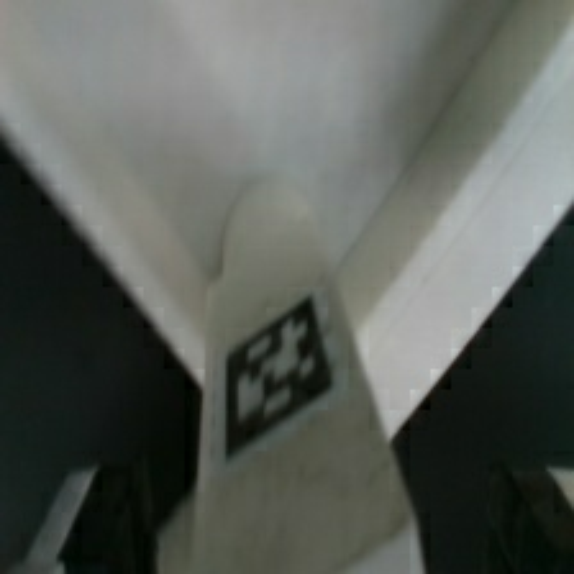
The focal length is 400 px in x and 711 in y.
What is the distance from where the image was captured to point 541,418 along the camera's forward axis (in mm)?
181

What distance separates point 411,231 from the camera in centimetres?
12.6

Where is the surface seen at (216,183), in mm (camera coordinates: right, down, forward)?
(-25, -18, 134)

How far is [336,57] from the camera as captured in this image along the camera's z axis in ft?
0.42

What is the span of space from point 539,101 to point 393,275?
4.8 centimetres

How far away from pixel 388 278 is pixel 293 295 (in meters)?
0.04

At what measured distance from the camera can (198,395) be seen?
152mm

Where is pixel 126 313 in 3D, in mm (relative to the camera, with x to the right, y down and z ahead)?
(-57, 6, 141)

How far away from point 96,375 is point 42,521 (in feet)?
0.15

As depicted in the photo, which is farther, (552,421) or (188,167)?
(552,421)

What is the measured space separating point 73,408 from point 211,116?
7.9 cm

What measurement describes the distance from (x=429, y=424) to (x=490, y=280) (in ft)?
0.19

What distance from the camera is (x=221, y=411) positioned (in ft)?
0.27

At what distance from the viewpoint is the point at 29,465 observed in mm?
150

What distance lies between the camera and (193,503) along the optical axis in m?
0.16

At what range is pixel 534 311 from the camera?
165 mm

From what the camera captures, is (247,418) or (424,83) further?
(424,83)

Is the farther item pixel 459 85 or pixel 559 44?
pixel 459 85

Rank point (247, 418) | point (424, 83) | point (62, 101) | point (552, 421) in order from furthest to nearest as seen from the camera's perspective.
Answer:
1. point (552, 421)
2. point (424, 83)
3. point (62, 101)
4. point (247, 418)

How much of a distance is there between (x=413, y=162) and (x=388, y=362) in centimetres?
4.1

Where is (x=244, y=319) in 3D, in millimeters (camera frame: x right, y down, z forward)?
(-11, 5, 96)

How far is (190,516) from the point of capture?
6.30 inches

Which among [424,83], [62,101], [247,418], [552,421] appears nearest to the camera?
[247,418]
